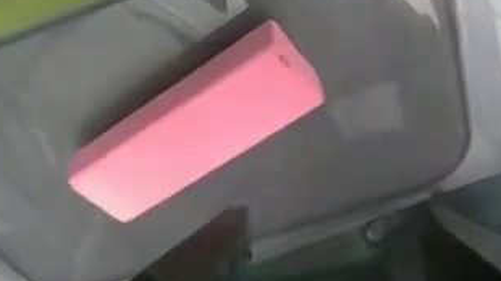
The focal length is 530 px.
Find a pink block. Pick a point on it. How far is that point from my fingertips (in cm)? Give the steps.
Where the fingertips would meet: at (339, 230), depth ≈ 10.9 cm
Pink block: at (243, 97), depth ≈ 14.5 cm
Forward = object depth - fingertip depth = 14.5 - 10.9 = 3.6 cm
Right of the fingertips ≈ -2.3 cm
Down from the fingertips ≈ -3.0 cm
Straight-line distance = √(forward² + right² + down²) = √(3.6² + (-2.3)² + (-3.0)²) = 5.2 cm
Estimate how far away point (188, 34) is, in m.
0.149
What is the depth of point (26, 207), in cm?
18.6
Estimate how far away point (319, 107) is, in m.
0.170
